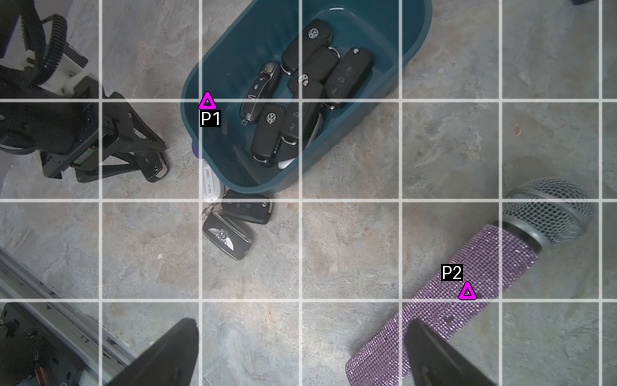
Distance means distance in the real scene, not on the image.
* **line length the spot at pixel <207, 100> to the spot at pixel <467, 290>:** 13.0 in
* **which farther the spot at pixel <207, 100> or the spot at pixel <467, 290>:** The spot at pixel <207, 100>
